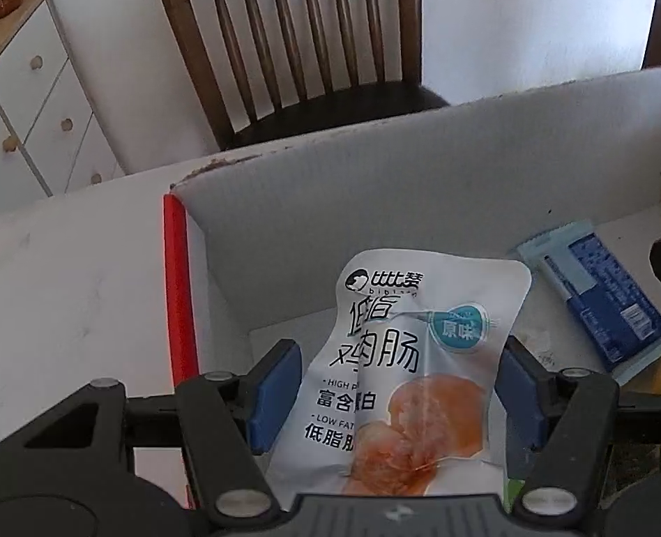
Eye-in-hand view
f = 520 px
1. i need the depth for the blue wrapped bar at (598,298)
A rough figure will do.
It's about 24 cm away.
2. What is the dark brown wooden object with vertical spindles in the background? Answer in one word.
Chair
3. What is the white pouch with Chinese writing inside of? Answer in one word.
Box
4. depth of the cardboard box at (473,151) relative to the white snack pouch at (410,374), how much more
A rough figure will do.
Roughly 8 cm.
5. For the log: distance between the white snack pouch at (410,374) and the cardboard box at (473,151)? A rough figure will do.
Straight line: 12 cm.
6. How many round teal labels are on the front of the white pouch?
Just one
